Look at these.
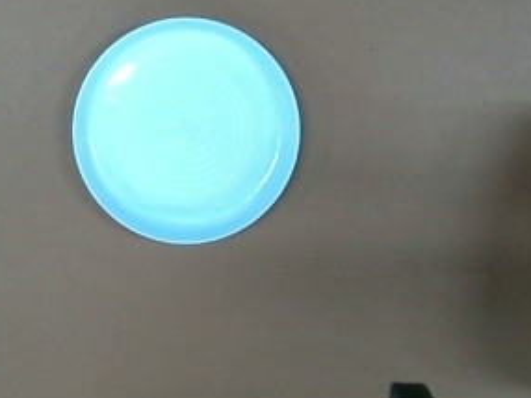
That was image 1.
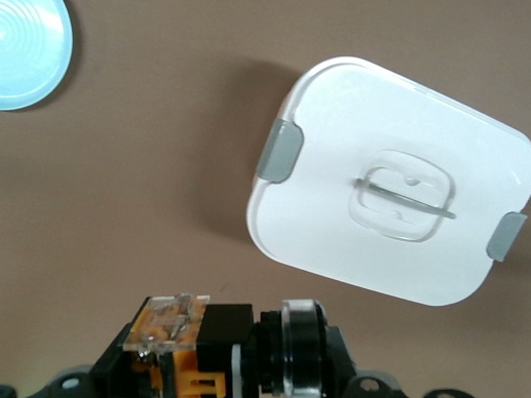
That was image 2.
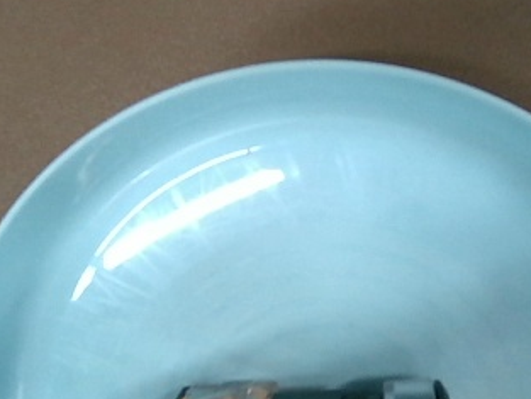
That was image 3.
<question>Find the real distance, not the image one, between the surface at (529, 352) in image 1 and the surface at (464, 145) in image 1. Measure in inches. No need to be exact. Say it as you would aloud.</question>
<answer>eight inches</answer>
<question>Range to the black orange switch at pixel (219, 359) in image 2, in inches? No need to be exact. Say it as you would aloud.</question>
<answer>five inches</answer>
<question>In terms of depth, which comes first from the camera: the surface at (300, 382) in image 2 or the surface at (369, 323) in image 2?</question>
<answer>the surface at (300, 382) in image 2</answer>
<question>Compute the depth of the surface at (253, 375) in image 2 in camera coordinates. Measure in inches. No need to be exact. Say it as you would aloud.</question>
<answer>five inches</answer>
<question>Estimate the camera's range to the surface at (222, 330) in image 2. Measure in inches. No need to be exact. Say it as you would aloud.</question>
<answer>five inches</answer>
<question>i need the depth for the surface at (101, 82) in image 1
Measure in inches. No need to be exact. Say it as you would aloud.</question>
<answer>twenty-three inches</answer>
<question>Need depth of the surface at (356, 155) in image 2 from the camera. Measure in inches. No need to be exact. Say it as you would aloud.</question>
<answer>seventeen inches</answer>
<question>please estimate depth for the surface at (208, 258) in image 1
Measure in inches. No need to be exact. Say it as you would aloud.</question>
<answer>twenty-four inches</answer>
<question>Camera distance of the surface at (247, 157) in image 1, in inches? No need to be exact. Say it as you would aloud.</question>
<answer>twenty-four inches</answer>
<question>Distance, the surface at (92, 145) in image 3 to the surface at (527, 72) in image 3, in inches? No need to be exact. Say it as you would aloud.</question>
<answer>four inches</answer>
